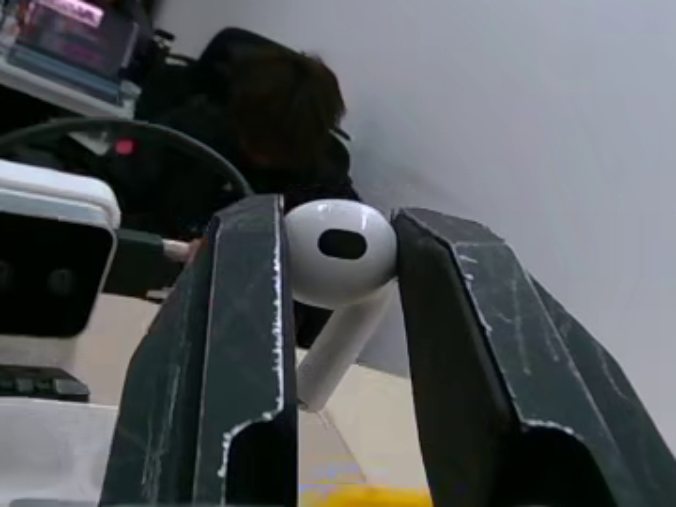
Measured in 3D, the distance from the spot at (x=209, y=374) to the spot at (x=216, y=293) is 1.1 centimeters.
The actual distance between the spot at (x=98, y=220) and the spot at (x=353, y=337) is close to 11.3 centimeters.
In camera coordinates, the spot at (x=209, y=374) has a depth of 6.3 centimeters.
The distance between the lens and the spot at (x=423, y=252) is 9.0 centimeters.
